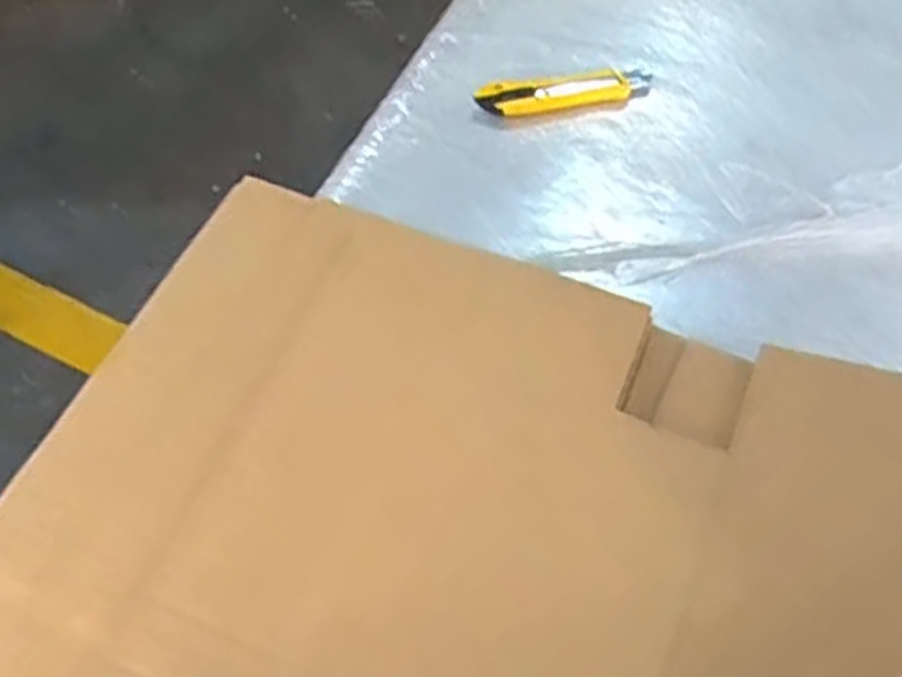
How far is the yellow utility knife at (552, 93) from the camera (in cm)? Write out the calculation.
Edges: (476, 103), (651, 83)
True span across the line of sight ≈ 16.2 cm
Span in pixels = sqrt((651 - 476)^2 + (103 - 83)^2) = 176 px
Focal length ≈ 940 px
Distance = focal length * true span / span in pixels = 940 * 16.2 / 176 = 86.5 cm
